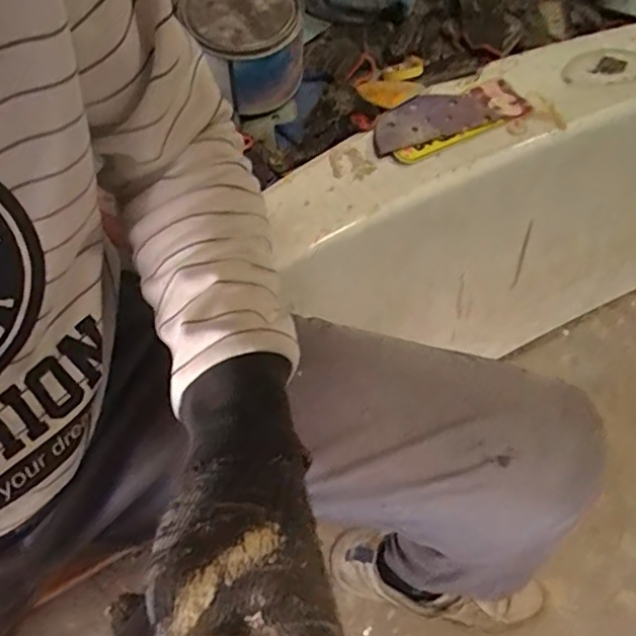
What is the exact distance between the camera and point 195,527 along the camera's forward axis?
0.741 feet

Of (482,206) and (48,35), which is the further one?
(482,206)

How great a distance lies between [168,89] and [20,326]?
0.505 ft

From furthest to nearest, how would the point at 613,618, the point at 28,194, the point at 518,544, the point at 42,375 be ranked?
1. the point at 613,618
2. the point at 518,544
3. the point at 42,375
4. the point at 28,194

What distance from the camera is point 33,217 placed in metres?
0.289

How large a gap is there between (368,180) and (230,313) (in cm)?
32.3

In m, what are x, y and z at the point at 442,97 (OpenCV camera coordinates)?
(0.127, -0.225, 0.595)

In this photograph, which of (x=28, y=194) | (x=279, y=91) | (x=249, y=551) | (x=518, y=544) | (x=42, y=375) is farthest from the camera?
(x=279, y=91)

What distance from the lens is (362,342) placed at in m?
0.428

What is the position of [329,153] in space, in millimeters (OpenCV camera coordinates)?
(12, -167, 590)

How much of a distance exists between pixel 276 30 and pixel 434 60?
0.189m

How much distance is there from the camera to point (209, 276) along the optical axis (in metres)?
0.308

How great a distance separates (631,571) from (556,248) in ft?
1.515

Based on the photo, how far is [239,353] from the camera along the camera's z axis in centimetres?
28.0

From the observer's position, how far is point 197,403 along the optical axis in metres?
0.285

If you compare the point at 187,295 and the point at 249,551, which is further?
the point at 187,295

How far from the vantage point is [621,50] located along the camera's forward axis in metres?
0.582

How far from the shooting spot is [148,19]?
0.912ft

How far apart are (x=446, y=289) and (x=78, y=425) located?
0.448 metres

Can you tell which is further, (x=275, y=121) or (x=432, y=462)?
(x=275, y=121)

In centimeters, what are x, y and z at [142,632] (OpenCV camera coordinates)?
(-7.0, 12.6, 23.3)

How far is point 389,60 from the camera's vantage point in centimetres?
64.2

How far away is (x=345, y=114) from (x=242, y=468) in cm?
44.3
